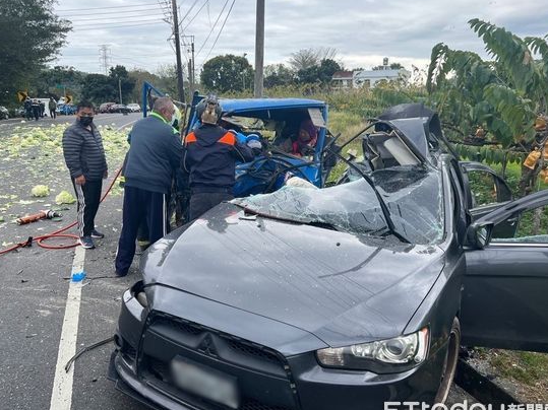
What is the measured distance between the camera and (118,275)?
5358mm

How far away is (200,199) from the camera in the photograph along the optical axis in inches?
196

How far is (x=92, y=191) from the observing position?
633 cm

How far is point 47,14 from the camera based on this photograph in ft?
133

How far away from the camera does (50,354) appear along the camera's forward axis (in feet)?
12.1

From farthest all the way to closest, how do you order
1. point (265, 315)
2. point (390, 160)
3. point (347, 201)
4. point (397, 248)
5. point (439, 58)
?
point (439, 58)
point (390, 160)
point (347, 201)
point (397, 248)
point (265, 315)

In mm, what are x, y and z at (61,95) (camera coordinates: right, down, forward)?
(-32442, -16690, 74617)

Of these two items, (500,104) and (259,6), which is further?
(259,6)

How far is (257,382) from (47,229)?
5941mm

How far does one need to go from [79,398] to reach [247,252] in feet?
4.79

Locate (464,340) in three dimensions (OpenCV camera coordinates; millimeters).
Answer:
(1322, 944, 3464)

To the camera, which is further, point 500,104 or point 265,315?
point 500,104

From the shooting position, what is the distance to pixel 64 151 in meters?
6.11

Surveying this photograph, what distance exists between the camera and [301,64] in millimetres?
54724

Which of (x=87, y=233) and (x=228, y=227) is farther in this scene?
(x=87, y=233)

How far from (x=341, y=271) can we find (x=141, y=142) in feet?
10.3

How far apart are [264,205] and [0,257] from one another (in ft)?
13.1

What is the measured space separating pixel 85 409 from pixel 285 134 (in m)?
5.38

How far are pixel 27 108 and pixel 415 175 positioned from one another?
1578 inches

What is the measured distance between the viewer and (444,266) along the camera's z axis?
9.44 ft

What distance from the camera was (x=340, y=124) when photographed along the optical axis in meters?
16.5

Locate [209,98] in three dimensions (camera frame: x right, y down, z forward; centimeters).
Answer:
(-66, -109, 506)

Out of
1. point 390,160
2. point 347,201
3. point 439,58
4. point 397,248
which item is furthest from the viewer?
point 439,58
